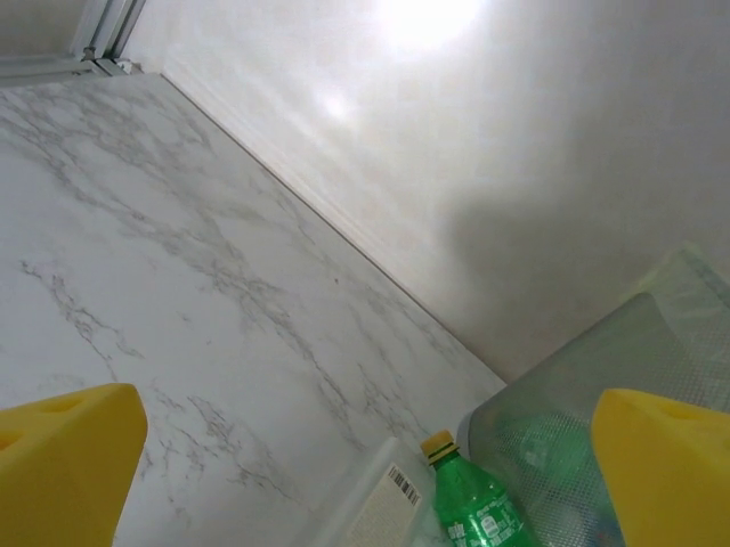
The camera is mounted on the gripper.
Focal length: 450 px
- Should someone behind the camera, looking the same way, grab the bottle located at [477, 513] with their right or left hand if they want to reach across their body?
- left
- Which direction in the camera image, right or left, would you advise sending the gripper so it ends up farther from the bottle located at [477, 513]?
- left
